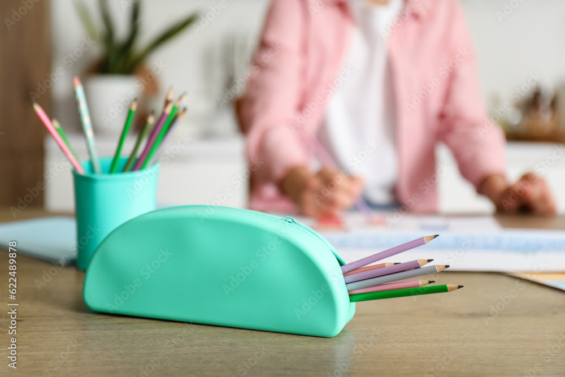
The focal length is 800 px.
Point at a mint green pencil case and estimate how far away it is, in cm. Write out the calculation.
Position in the image: (221, 271)
Endpoints: (90, 260), (343, 282)
Size in pixels = sqrt((343 - 90)^2 + (282 - 260)^2) = 254 px
Actual size: about 18.0 cm
Distance = focal length * actual size / size in pixels = 800 * 18.0 / 254 = 56.7 cm
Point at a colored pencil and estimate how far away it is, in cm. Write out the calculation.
Position in the image: (403, 292)
Endpoints: (349, 299), (462, 286)
Size in pixels = sqrt((462 - 349)^2 + (299 - 286)^2) = 114 px
Actual size: about 7.7 cm
Distance = focal length * actual size / size in pixels = 800 * 7.7 / 114 = 54.0 cm
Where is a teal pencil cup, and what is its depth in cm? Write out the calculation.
Position in the image: (110, 202)
Endpoints: (77, 267), (155, 164)
Size in pixels = sqrt((155 - 77)^2 + (267 - 164)^2) = 129 px
Actual size: about 11.2 cm
Distance = focal length * actual size / size in pixels = 800 * 11.2 / 129 = 69.5 cm
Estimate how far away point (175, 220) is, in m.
0.574
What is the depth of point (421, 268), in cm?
54.7
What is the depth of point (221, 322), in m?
0.577
